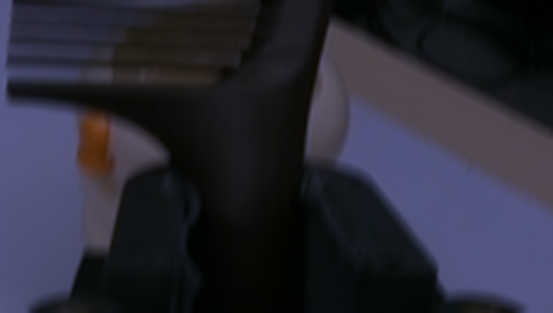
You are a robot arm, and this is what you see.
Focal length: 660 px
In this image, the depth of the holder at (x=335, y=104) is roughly 0.241 m.
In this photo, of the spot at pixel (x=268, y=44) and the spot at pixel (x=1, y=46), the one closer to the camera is the spot at pixel (x=268, y=44).
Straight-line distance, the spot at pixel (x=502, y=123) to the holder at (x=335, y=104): 0.243 m.
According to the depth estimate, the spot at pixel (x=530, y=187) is 0.406 m from the camera.
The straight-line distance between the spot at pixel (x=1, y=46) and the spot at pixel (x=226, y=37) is 0.361 m.
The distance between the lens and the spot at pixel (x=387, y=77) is 0.473 m.
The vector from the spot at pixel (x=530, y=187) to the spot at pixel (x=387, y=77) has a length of 0.121 m.
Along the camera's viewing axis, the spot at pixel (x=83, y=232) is 0.297 m out.
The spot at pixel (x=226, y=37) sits 0.082 m from the camera.
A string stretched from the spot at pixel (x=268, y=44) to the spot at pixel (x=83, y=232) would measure 0.238 m.
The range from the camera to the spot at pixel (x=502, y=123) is 0.450 m.
